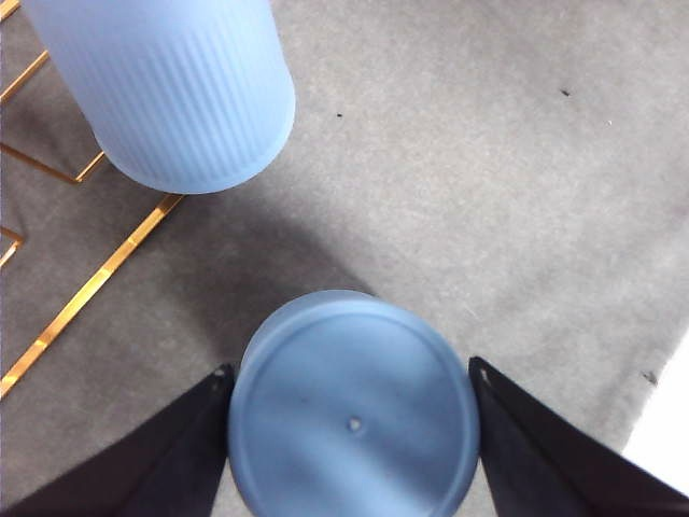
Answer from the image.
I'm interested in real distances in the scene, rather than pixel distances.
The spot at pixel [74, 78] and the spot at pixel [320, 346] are 10.9 centimeters apart.
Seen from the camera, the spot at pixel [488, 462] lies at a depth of 10.7 centimeters.
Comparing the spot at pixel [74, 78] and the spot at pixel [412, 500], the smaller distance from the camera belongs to the spot at pixel [412, 500].
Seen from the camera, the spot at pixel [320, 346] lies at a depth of 10.5 centimeters.
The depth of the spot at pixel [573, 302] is 25.6 centimeters.
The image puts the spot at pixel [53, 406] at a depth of 21.8 centimeters.
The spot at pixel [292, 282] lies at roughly 24.1 centimeters from the camera.
